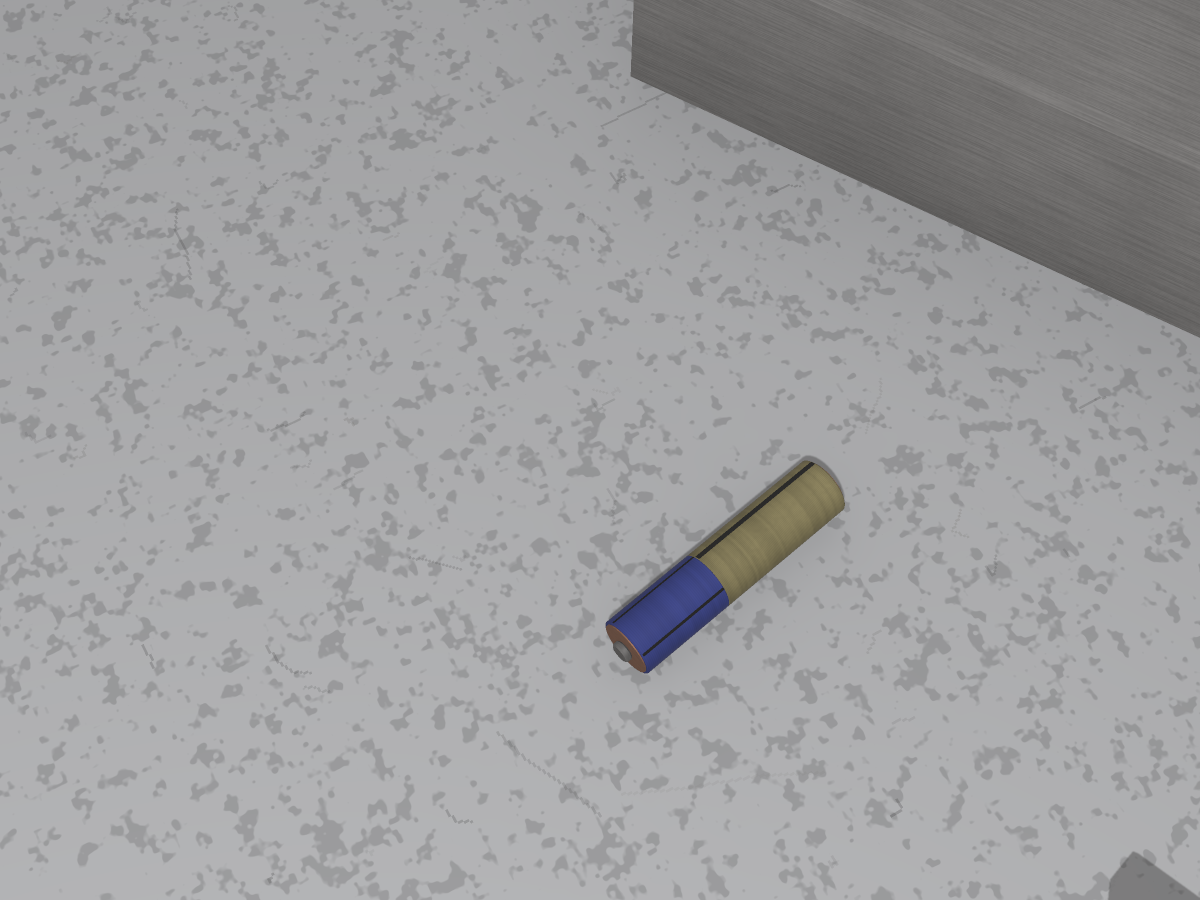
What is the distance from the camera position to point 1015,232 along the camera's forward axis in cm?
30.8

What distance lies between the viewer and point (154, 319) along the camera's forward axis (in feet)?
1.00

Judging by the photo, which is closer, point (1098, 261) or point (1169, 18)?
point (1098, 261)

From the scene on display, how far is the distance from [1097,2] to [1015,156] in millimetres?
63

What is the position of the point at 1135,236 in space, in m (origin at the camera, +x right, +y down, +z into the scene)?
(0.091, -0.036, 0.292)

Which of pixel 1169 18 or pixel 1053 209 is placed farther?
pixel 1169 18

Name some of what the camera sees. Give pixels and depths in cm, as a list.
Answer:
- battery [724, 566]: 27.4 cm

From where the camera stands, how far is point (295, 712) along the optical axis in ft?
0.90

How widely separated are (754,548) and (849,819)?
0.146 feet

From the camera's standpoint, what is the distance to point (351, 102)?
32.6 centimetres

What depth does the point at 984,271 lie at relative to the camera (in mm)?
311

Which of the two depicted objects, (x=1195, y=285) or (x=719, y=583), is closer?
(x=719, y=583)

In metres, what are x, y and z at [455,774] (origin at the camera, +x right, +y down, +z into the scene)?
(-0.023, 0.051, 0.269)

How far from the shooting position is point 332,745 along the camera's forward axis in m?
0.27

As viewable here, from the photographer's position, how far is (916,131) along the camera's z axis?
0.30 meters

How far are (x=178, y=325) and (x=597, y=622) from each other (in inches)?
3.64

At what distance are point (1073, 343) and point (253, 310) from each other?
0.477 feet

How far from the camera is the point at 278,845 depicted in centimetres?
26.4
